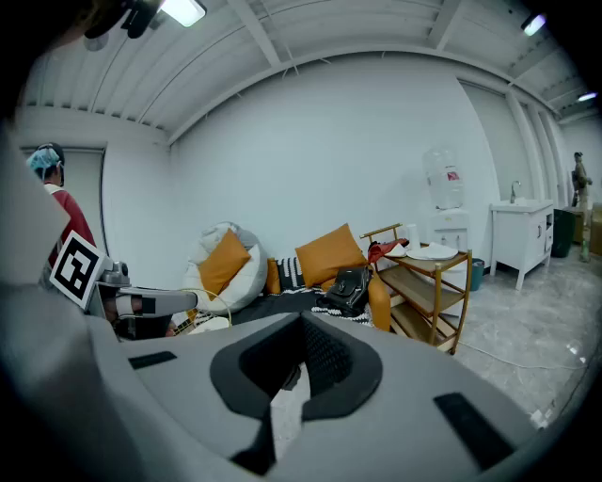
Q: Ranking point (403, 207) and point (189, 179) by distance from the camera, which comes out farther? Reply in plain English.
A: Between point (403, 207) and point (189, 179), the more distant from the lens is point (189, 179).
Q: What distance separates point (249, 215) from the camera? Reply in plain English.
A: The camera depth at point (249, 215) is 139.6 cm.
Q: So how far is point (308, 274) from point (246, 209)? Reply in plain English.
A: Point (308, 274) and point (246, 209) are 89.8 cm apart.
Q: From the viewpoint of this shot, is point (308, 274) under 50 cm away? Yes or no?
A: no
Q: What's the distance from my viewpoint to point (349, 247)? Reply in plain English.
A: The camera depth at point (349, 247) is 108.5 cm.
Q: What's the depth of point (336, 188) in this frame? Reply in plain English.
A: In this image, the depth of point (336, 188) is roughly 118.5 cm.
Q: What distance separates point (403, 207) from point (336, 188)? Reply in plain English.
A: The real-world distance between point (403, 207) and point (336, 188) is approximately 61.9 cm.
